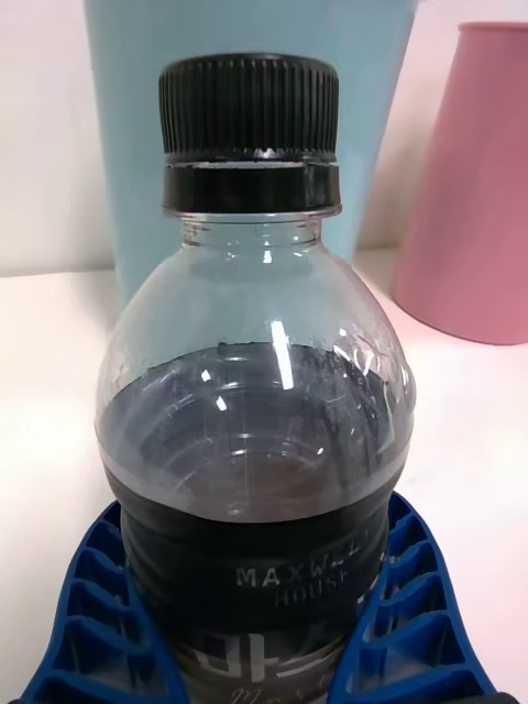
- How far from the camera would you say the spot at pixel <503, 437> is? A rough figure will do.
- 27 cm
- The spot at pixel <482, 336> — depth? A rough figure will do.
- 37 cm
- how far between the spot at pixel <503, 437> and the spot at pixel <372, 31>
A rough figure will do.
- 23 cm
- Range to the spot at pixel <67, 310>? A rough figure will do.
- 35 cm
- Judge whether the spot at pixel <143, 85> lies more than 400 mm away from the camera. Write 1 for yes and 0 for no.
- 0
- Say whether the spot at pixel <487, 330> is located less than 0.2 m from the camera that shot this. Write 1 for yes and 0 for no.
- 0
